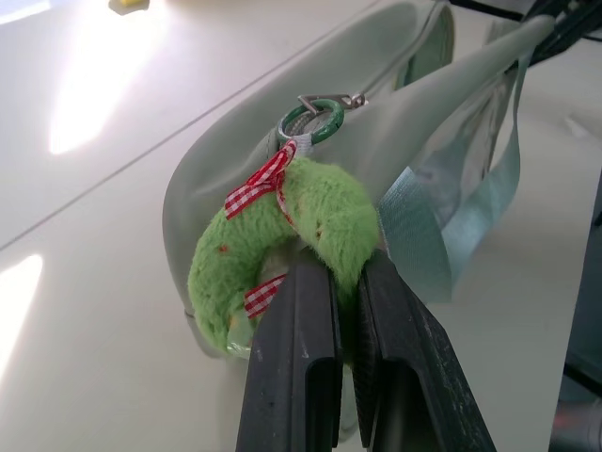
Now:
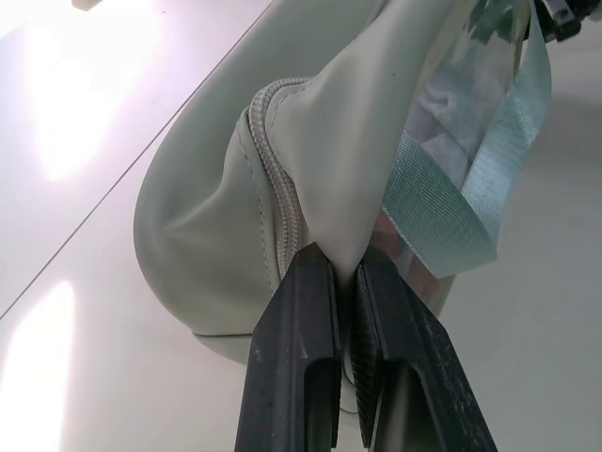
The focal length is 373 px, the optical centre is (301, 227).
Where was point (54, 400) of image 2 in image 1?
out of view
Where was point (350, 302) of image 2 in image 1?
on the gripper
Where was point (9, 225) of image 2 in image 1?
out of view
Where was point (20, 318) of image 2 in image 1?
out of view
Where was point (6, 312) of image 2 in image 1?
out of view
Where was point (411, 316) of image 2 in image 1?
on the gripper
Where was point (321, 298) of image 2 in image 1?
on the gripper
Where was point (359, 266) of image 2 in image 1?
on the gripper
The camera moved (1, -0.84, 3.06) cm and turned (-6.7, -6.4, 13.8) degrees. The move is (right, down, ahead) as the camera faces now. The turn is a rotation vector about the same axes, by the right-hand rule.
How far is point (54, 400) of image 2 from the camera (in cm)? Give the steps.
Match in image 1: out of view, so can't triangulate
Depth by eye ≈ 23.1 cm
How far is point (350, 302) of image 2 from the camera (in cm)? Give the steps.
Match in image 1: it moves with the camera, so can't triangulate
Depth by eye ≈ 8.0 cm
